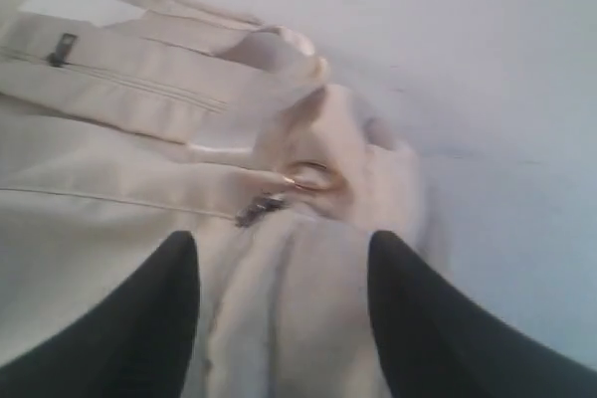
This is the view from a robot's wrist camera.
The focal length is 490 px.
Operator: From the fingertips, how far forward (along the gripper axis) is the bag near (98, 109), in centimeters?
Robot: Counting only the direction the gripper points, the bag near (98, 109) is ahead of the jaw tips by 22.6cm.
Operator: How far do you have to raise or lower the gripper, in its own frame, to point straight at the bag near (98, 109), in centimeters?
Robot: For the arm to point straight at the bag near (98, 109), its up/down shift in the gripper's frame is 2.7cm down.
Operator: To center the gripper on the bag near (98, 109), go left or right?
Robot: The bag near (98, 109) lies to the gripper's left.
